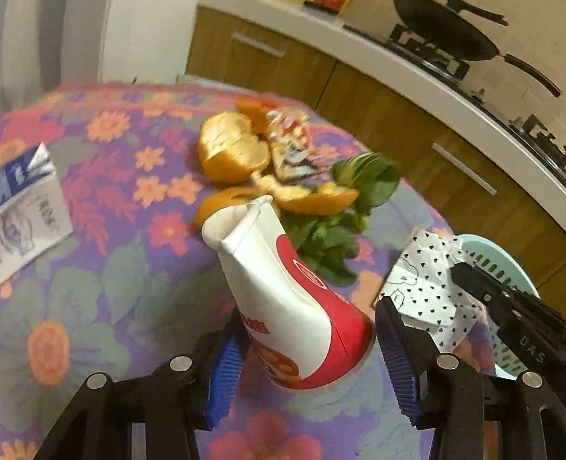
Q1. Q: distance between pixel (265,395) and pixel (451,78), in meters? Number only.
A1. 0.75

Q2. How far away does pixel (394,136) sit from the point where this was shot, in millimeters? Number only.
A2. 490

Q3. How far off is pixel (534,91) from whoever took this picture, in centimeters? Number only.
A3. 63

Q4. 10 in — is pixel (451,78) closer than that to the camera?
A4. no

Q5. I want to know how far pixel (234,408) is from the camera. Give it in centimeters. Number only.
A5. 13

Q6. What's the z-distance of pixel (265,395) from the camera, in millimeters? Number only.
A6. 144

